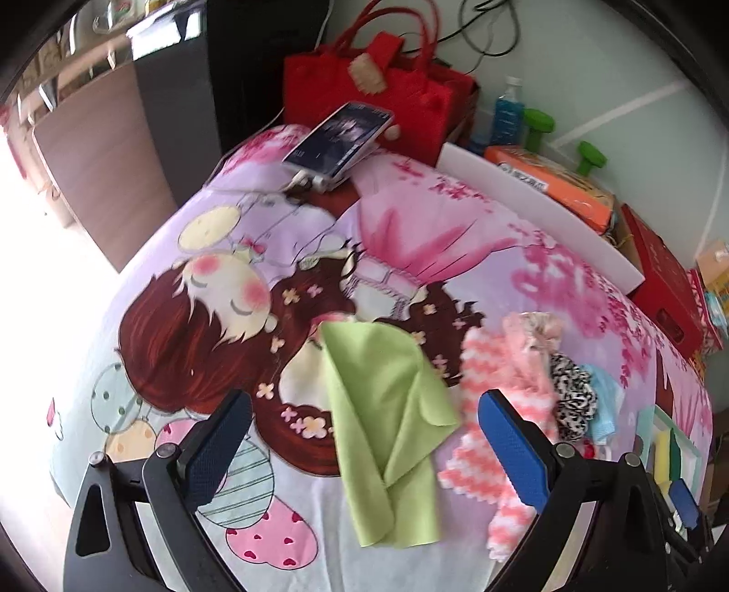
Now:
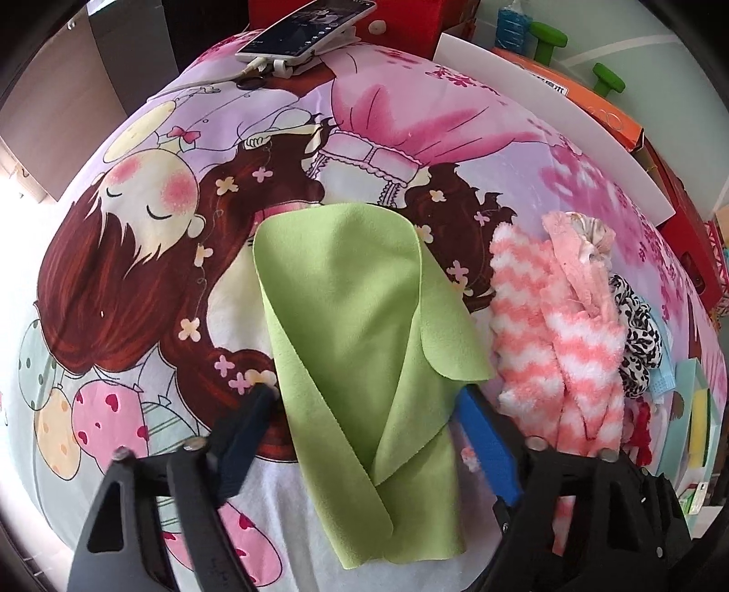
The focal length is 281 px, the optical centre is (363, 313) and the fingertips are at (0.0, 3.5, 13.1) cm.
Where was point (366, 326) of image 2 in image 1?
[383, 395]
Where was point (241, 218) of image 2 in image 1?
[303, 322]
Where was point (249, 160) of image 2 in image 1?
[305, 278]
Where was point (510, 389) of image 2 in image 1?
[470, 433]
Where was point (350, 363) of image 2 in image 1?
[372, 415]
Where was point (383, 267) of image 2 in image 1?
[393, 361]
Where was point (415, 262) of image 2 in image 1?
[413, 358]
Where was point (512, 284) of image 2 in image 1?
[474, 369]
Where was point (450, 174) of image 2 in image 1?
[440, 291]
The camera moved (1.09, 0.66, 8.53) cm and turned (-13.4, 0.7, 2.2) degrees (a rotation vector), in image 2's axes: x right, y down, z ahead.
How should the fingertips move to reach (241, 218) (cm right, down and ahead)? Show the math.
Same point in image 1: (303, 322)
Lens distortion: too large to triangulate
Estimated depth ≈ 12.8 cm
Right of the camera ≈ -6.2 cm
Down from the camera ≈ -4.8 cm
Offset = (right, down, depth) - fingertips = (-6.2, -4.8, 12.8) - (0.0, 3.5, 13.1) = (-6.2, -8.3, -0.3) cm
Between the fingers? no
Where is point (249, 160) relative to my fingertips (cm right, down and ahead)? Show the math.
Same point in image 1: (305, 278)
Lens distortion: too large to triangulate
Estimated depth ≈ 13.5 cm
Right of the camera ≈ -6.5 cm
Down from the camera ≈ -8.8 cm
Offset = (right, down, depth) - fingertips = (-6.5, -8.8, 13.5) - (0.0, 3.5, 13.1) = (-6.5, -12.3, 0.4) cm
Between the fingers? no
